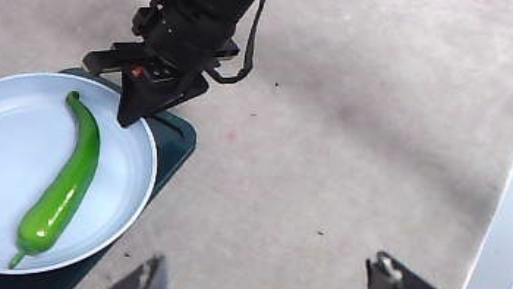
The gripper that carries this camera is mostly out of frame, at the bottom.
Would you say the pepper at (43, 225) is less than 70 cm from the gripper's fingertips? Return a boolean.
true
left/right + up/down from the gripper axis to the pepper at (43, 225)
left: 18.3 cm, down: 17.9 cm
